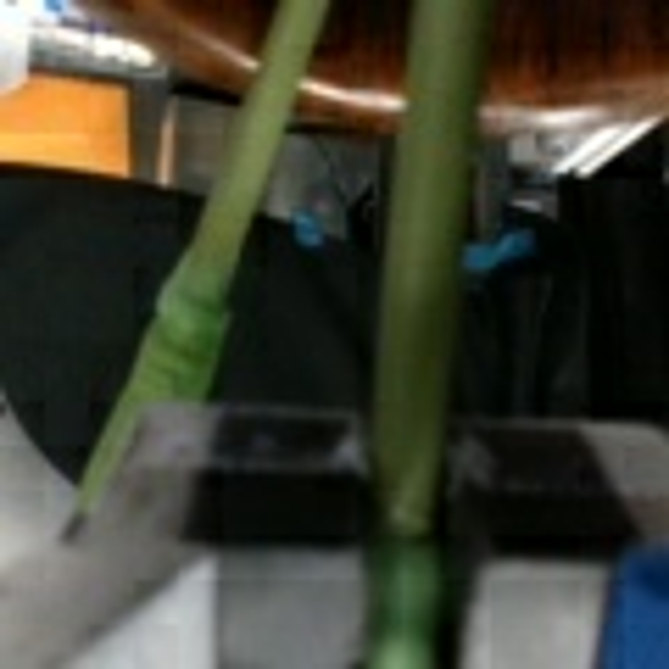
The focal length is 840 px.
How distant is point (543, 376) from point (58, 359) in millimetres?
610

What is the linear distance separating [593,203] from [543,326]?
2.143ft

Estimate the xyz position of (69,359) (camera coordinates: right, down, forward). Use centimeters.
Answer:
(-34.7, -0.2, 100.9)

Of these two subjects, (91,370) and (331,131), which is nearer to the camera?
(91,370)

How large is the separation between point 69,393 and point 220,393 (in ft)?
0.58

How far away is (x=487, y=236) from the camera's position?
1.23m

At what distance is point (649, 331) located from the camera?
1.65 meters

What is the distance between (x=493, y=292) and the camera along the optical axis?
3.875ft

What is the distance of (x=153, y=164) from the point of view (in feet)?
6.97

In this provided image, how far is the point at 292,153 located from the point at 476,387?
1.19 meters

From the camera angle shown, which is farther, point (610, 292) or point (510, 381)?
point (610, 292)

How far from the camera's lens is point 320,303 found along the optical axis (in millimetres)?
1125

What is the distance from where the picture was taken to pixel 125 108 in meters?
2.09

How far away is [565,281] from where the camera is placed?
3.783 ft

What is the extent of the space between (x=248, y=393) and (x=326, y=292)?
0.17 metres

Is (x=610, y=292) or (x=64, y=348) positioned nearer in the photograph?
(x=64, y=348)

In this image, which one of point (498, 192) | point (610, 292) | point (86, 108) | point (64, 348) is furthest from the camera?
point (86, 108)

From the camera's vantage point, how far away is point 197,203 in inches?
43.02

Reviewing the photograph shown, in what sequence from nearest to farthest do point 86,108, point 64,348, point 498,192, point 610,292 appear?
1. point 64,348
2. point 498,192
3. point 610,292
4. point 86,108

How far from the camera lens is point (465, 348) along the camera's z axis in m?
1.17

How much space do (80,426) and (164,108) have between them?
1.36m

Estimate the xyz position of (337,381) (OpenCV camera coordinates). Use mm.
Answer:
(-32, 28, 1111)

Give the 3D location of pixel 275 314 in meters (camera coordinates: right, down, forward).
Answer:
(-0.113, -0.061, 1.108)
